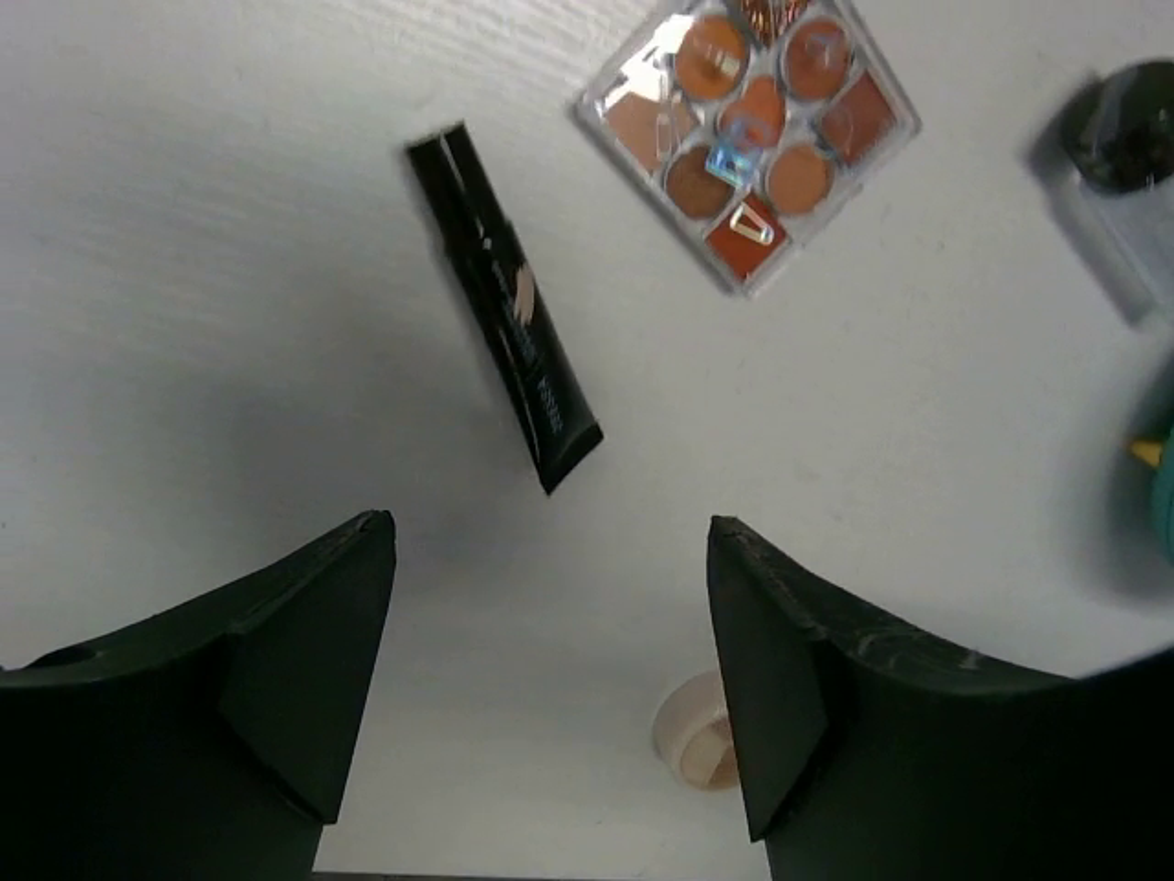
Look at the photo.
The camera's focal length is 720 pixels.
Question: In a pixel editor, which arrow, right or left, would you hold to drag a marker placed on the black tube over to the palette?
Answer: Right.

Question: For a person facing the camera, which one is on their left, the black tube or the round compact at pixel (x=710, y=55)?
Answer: The round compact.

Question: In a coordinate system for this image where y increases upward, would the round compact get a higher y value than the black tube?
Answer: Yes.

